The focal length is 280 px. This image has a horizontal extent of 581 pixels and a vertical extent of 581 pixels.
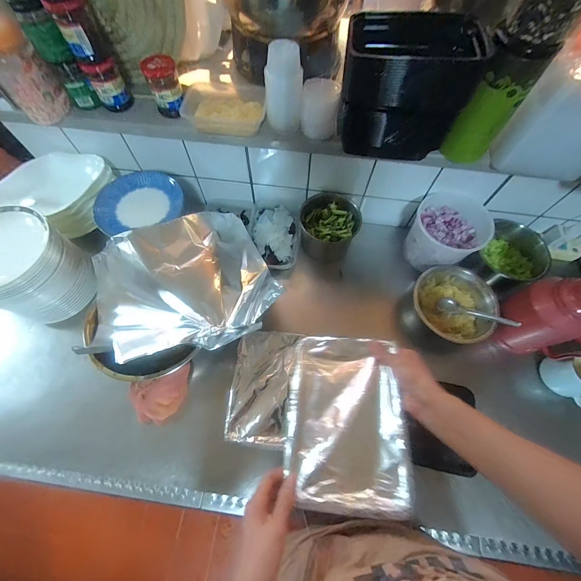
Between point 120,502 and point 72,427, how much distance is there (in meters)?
0.919

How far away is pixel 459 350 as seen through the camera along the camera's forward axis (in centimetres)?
72.6

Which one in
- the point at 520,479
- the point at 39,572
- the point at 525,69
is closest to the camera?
the point at 520,479

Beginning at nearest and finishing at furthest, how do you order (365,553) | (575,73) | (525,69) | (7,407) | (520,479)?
1. (520,479)
2. (365,553)
3. (525,69)
4. (575,73)
5. (7,407)

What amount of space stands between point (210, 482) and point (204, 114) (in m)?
0.769

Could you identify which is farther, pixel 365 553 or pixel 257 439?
pixel 257 439

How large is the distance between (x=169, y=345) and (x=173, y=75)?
21.08 inches

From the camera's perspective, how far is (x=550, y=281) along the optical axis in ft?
1.957

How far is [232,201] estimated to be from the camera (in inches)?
32.83

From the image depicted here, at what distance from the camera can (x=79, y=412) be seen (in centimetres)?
63.4

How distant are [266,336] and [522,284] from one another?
1.965 ft

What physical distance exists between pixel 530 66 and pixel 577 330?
469mm

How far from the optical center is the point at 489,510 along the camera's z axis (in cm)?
54.5

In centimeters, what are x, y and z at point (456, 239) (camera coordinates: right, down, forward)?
(41.3, -12.8, 70.8)

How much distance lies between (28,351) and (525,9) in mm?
1125

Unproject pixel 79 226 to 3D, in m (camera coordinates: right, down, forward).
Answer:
(-0.555, -0.168, 0.745)

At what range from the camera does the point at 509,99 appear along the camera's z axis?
475 mm

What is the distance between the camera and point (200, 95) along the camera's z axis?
0.632 metres

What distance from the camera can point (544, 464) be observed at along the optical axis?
319 millimetres

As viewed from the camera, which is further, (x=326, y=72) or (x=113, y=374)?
(x=326, y=72)

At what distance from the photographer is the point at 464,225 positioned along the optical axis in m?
0.724

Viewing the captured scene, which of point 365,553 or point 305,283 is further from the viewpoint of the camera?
point 305,283

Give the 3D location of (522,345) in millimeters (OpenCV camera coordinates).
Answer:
(533, 127, 651)
